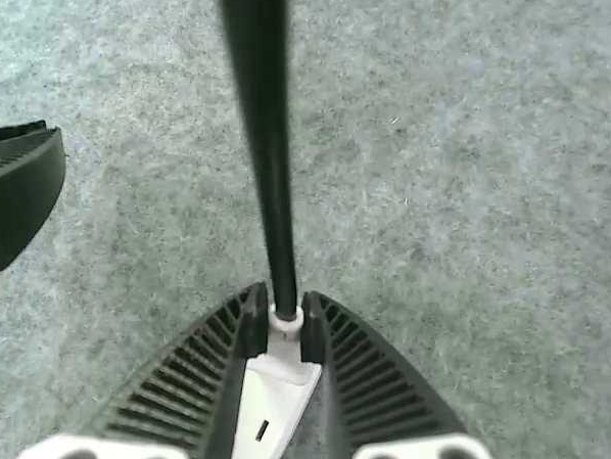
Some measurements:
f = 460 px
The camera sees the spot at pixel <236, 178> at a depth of 198 millimetres.
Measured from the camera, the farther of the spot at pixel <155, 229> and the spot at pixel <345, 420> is the spot at pixel <155, 229>.
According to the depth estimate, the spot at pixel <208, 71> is 216 millimetres from the camera.
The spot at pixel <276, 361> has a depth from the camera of 131 millimetres.
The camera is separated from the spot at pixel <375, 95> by 200 millimetres.
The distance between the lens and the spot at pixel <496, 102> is 193 millimetres.
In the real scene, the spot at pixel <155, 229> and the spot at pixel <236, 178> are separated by 41 millimetres, point to point.
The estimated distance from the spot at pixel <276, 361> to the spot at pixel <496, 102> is 139 millimetres.
